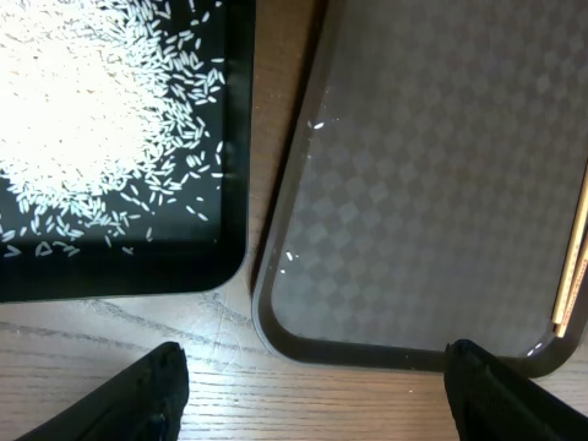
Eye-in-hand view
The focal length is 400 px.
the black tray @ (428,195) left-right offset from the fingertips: 82mm to the right
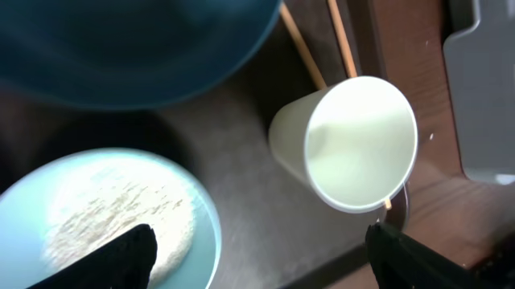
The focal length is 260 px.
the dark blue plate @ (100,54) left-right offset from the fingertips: 104mm to the left
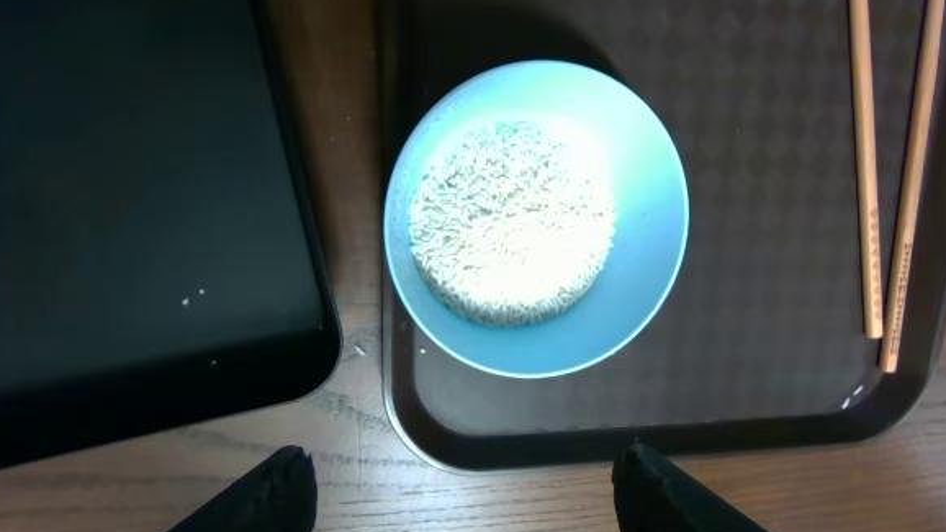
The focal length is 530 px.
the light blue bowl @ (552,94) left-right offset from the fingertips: 37mm to the right
